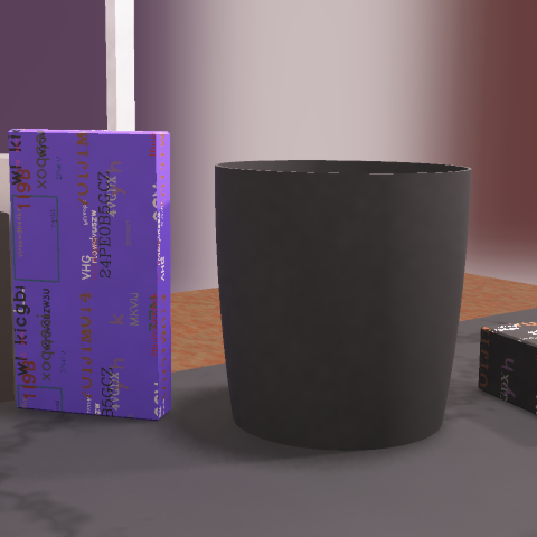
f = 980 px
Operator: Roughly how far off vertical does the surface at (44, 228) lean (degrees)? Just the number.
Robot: 0
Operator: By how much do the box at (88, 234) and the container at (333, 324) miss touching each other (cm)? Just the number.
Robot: 1.6
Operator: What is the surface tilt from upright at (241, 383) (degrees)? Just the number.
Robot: 7
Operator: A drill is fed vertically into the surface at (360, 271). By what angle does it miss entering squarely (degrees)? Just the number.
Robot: 87
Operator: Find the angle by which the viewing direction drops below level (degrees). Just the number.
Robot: 9
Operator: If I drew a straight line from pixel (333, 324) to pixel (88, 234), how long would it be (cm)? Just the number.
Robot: 9.7
